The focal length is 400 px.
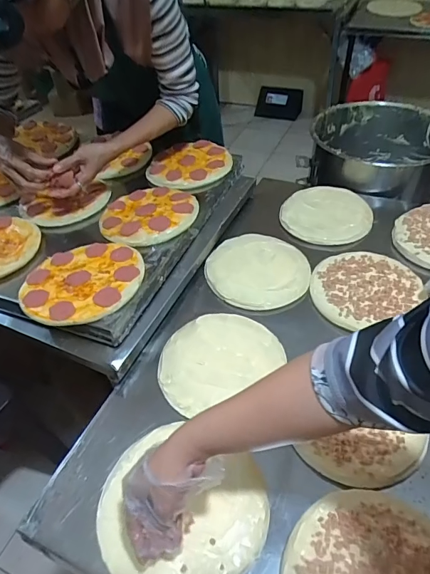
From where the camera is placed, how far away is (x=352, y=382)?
0.323 meters

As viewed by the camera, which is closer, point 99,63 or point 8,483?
point 99,63

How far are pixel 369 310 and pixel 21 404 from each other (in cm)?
90.1

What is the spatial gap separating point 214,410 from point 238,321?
12.21 inches

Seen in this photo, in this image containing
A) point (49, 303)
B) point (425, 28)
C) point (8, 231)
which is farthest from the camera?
point (425, 28)

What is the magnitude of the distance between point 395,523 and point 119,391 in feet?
1.384

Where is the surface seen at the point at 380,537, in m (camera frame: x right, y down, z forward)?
(0.191, 0.289, 0.459)

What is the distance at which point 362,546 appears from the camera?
1.488 ft

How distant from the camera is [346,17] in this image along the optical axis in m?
2.051

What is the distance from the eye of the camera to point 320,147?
3.285 ft

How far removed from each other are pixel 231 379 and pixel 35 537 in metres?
0.322

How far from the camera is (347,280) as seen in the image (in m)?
0.758

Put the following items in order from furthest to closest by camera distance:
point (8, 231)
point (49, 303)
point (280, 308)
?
point (8, 231), point (280, 308), point (49, 303)

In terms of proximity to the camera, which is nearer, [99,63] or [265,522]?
[265,522]

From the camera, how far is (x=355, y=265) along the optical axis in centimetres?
78.6

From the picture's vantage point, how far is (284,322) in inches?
27.55

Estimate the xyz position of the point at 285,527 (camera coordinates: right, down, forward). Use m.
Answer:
(0.086, 0.295, 0.488)

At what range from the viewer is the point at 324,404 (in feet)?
1.144

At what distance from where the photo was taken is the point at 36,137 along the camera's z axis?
3.465 feet

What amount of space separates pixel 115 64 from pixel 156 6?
152mm

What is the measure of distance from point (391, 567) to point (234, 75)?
2732 mm

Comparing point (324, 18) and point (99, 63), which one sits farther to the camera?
point (324, 18)

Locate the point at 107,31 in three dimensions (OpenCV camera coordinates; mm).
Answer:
(-202, -478, 744)
